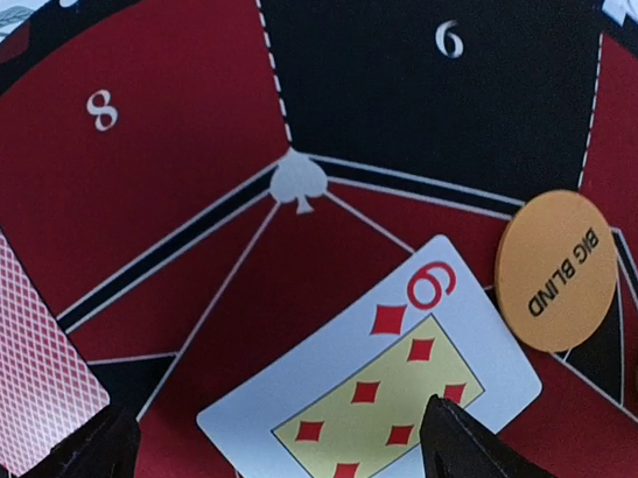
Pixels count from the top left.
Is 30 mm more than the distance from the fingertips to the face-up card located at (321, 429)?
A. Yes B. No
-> A.
